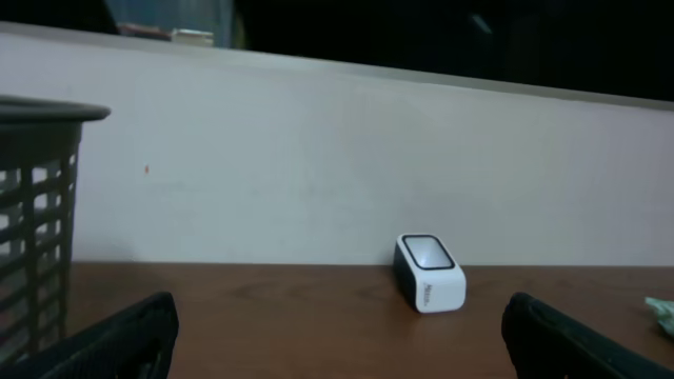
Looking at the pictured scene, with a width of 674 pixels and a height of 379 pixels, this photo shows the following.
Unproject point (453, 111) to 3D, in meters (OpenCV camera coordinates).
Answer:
(0.211, -0.148, 0.638)

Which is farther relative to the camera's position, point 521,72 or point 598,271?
point 598,271

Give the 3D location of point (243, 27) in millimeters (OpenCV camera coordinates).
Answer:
(-165, -277, 579)

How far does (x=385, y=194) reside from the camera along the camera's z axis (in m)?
0.655

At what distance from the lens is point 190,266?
61.8 cm

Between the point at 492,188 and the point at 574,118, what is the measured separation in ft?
0.711

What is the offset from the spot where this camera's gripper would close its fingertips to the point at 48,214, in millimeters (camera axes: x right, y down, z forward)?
(-214, -16, 154)

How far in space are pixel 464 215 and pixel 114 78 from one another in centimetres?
67.4

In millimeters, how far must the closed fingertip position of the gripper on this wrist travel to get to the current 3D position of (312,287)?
508

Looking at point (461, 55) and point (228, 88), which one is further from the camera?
point (461, 55)

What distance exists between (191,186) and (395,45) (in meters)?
0.447

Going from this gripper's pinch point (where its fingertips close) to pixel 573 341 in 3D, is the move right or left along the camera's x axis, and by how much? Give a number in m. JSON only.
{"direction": "right", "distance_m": 0.047}

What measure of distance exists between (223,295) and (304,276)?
14.5 cm

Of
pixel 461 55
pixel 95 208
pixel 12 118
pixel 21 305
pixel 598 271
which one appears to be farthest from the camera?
pixel 598 271

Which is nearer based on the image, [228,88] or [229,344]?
[229,344]

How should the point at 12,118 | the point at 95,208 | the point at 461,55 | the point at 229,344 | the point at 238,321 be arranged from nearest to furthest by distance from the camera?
the point at 12,118, the point at 229,344, the point at 238,321, the point at 95,208, the point at 461,55

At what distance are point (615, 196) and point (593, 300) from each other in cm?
26.2

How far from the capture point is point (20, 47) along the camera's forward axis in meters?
0.519

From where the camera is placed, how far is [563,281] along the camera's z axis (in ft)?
2.254

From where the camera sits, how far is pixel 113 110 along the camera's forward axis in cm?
55.6

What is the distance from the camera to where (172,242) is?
2.027 feet

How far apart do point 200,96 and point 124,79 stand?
119 mm

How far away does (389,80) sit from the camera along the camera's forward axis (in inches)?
23.93

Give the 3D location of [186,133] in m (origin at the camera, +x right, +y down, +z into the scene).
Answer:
(-0.261, -0.097, 0.579)

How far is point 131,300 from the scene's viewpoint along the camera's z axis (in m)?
0.500

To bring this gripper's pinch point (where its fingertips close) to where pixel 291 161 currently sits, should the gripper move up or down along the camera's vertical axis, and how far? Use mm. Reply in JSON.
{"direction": "up", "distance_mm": 85}

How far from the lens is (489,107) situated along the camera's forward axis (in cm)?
64.8
